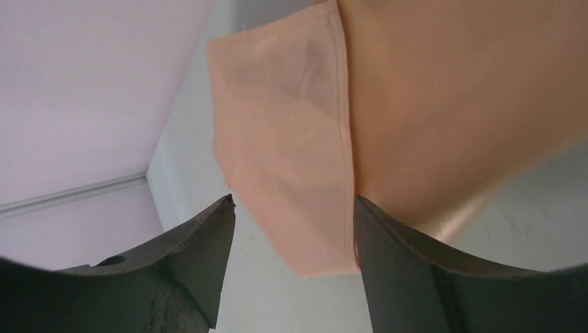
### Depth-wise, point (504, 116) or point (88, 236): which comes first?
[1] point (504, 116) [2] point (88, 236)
[1] point (504, 116)

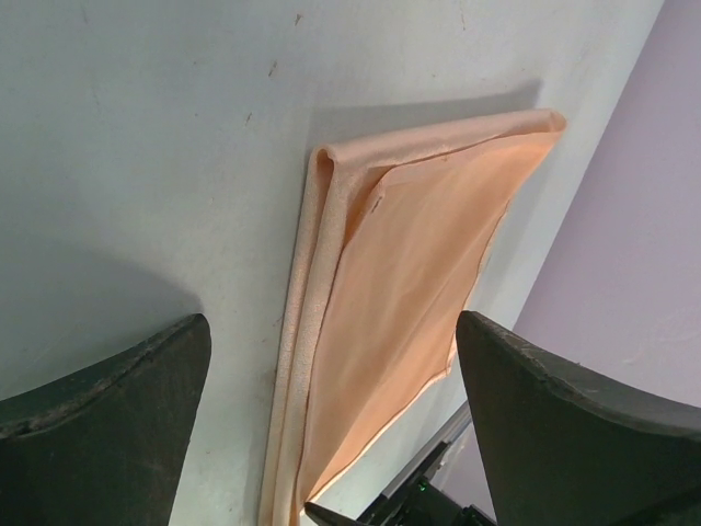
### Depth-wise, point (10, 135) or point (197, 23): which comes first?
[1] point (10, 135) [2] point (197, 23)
[1] point (10, 135)

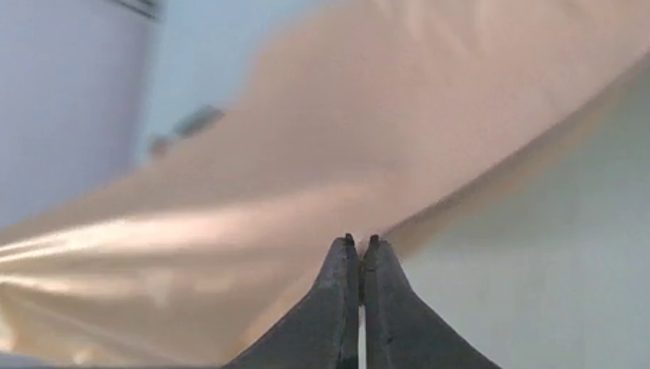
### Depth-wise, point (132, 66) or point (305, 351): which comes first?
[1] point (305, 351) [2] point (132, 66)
[1] point (305, 351)

